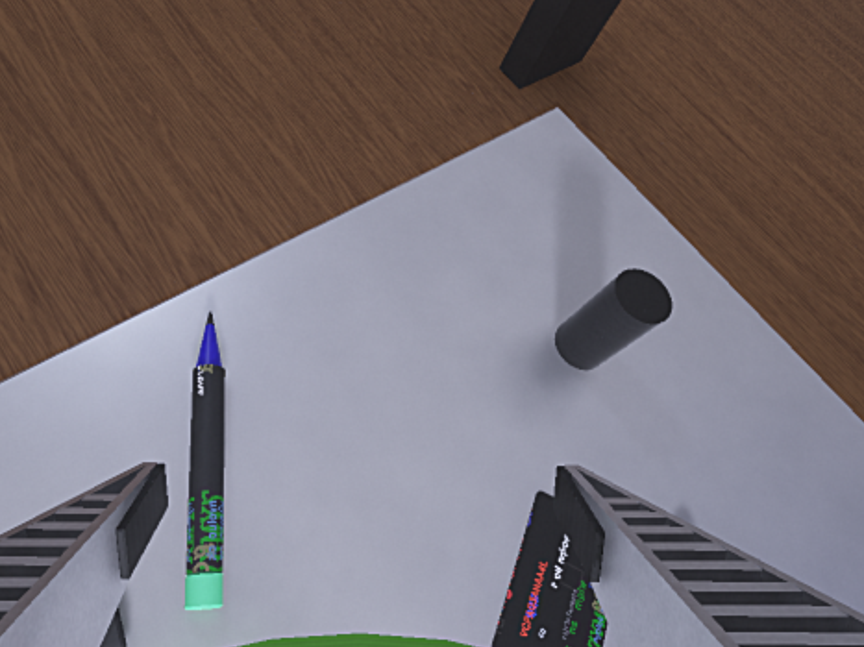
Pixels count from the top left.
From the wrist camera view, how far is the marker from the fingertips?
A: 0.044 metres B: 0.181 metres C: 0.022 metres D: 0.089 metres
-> B
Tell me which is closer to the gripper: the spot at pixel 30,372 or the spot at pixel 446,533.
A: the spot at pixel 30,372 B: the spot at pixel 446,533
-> B
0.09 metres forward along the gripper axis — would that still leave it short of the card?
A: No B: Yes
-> B
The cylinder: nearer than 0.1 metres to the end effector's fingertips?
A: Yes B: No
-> B
